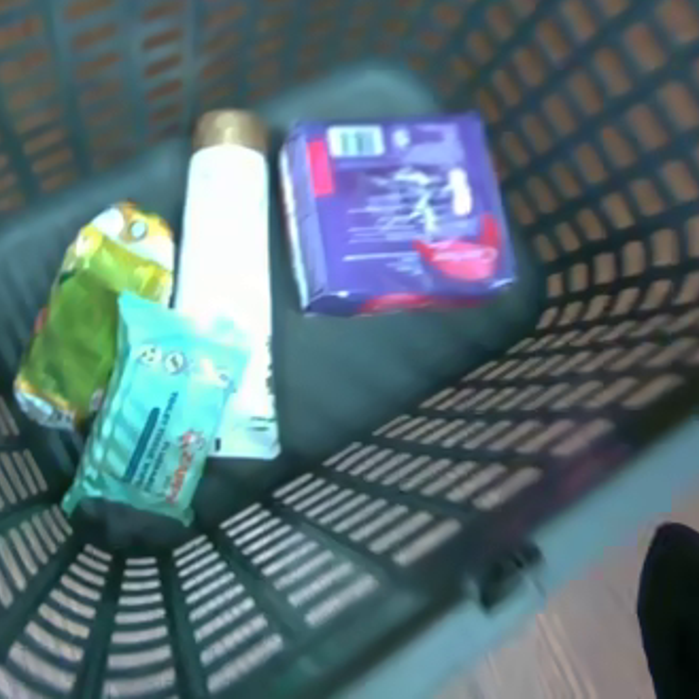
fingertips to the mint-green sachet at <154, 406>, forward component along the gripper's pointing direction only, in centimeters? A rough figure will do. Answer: 25 cm
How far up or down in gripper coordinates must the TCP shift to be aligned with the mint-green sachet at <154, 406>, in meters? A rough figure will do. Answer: 0.14 m down
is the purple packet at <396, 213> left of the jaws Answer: no
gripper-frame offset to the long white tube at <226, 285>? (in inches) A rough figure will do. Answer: 1 in left, 4 in down, 13 in forward
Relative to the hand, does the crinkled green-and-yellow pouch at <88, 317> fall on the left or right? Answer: left
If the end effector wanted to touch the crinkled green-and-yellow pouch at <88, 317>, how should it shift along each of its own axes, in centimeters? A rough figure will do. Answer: 10 cm left, 10 cm down, 28 cm forward
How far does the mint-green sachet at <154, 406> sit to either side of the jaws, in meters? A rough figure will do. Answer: 0.06 m left
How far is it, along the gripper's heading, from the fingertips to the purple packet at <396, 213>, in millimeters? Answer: 340 mm
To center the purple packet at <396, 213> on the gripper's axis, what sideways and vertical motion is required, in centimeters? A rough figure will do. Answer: 8 cm right, 6 cm down
